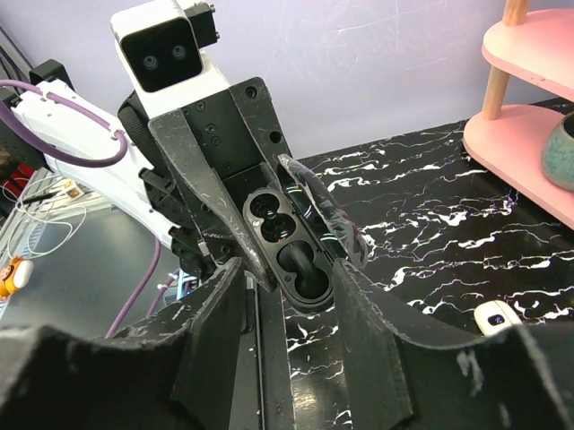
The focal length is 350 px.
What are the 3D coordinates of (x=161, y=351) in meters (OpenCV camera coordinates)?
(-0.022, 0.023, 0.061)

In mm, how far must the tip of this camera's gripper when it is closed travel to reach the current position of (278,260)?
9

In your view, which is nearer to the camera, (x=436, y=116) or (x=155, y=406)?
(x=155, y=406)

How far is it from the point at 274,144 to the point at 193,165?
1.90 inches

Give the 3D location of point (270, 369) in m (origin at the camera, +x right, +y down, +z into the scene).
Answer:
(-0.027, 0.199, 0.462)

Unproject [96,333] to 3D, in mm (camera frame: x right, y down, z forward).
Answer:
(-306, 181, 549)

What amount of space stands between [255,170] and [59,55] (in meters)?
0.578

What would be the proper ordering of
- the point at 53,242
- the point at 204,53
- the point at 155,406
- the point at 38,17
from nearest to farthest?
the point at 155,406 → the point at 204,53 → the point at 38,17 → the point at 53,242

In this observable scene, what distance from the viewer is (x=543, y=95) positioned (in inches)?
27.07

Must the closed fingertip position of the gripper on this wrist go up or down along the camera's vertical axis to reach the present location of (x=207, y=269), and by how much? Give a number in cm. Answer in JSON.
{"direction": "down", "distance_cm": 4.8}

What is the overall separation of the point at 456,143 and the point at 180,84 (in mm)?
589

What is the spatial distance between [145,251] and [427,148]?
56.6 centimetres

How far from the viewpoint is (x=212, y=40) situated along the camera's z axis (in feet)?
0.737

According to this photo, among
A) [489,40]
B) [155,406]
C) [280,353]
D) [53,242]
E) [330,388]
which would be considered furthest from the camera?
[53,242]

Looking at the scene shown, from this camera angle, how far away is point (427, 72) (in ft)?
2.193

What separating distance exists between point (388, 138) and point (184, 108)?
0.575m

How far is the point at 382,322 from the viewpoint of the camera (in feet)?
0.262

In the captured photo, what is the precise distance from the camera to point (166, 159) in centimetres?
20.6

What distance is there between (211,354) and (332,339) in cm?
40.2

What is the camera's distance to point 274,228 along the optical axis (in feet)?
0.570

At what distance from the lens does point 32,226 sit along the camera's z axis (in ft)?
2.540

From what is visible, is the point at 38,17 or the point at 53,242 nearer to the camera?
the point at 38,17

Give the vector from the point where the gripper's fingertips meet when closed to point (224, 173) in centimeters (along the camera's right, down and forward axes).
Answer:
(-4.1, -4.9, 7.7)

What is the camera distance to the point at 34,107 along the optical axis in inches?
14.64

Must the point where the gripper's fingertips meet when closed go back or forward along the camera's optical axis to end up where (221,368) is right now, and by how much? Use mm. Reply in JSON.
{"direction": "back", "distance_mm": 42}

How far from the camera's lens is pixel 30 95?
379mm

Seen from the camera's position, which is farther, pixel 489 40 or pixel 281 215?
pixel 489 40
